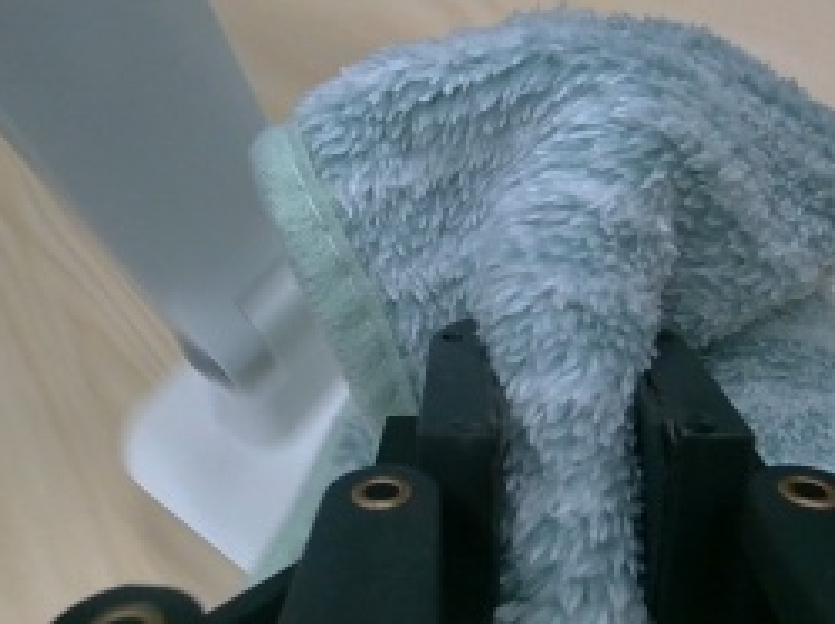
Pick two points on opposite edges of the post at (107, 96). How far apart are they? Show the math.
Physical size ~ 3.6 cm
Endpoints: (31, 162), (210, 9)
Apparent size = sqrt((210 - 31)**2 + (162 - 9)**2) = 235 px
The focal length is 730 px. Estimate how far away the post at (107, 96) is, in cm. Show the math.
Depth = focal length * physical size / apparent size = 730 * 3.6 / 235 = 11.2 cm
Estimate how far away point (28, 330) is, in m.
0.21
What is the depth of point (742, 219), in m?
0.10
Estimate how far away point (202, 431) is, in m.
0.18
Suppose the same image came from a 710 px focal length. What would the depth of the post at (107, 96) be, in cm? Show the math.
Depth = focal length * physical size / apparent size = 710 * 3.6 / 235 = 10.9 cm
